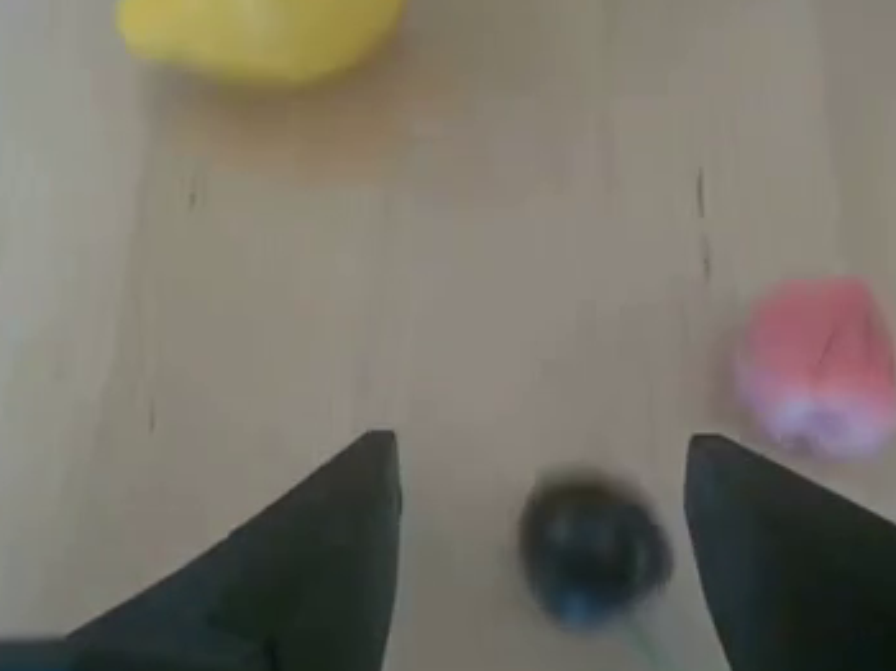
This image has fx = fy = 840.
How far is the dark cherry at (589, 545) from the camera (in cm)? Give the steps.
Real size ≈ 2.2 cm
Edges: (525, 575), (653, 517)
Size in pixels = √((653 - 525)² + (575 - 517)²) = 141 px
Depth = focal length · real size / size in pixels = 840 · 2.2 / 141 = 13.1 cm
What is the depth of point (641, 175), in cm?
16.8
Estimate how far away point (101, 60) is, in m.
0.17
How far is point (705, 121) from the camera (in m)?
0.17
